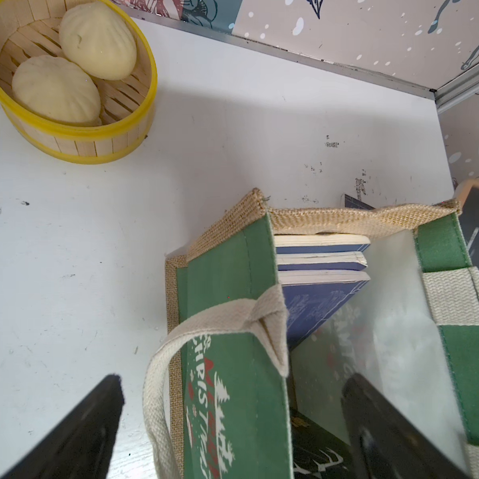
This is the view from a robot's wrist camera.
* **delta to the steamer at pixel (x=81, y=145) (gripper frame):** left 6.2 inches, then up 1.5 inches, then forward 9.1 inches
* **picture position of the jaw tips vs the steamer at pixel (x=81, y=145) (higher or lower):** lower
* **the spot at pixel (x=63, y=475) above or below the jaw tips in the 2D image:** below
